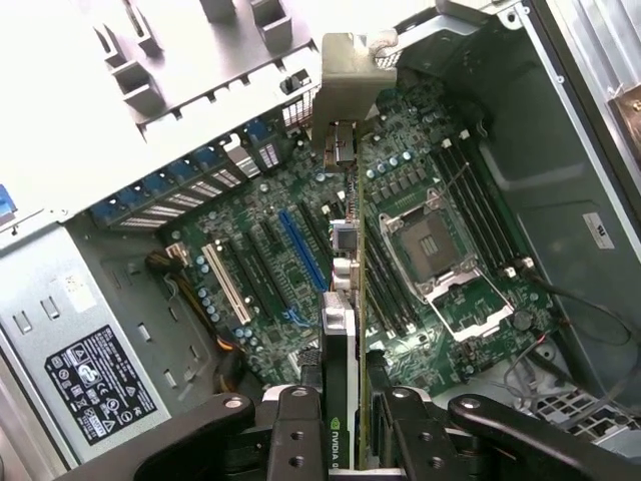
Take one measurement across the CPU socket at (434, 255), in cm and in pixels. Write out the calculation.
Real size: about 13.7 cm
Endpoints: (407, 211), (482, 335)
Apparent size = sqrt((482 - 407)^2 + (335 - 211)^2) = 145 px
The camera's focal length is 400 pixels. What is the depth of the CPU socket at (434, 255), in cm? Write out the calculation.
Depth = focal length * real size / apparent size = 400 * 13.7 / 145 = 37.8 cm
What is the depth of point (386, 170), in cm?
40.0
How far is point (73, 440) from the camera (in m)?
0.253
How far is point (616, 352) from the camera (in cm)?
35.1
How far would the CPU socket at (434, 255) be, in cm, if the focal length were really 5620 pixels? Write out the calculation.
Depth = focal length * real size / apparent size = 5620 * 13.7 / 145 = 531.0 cm
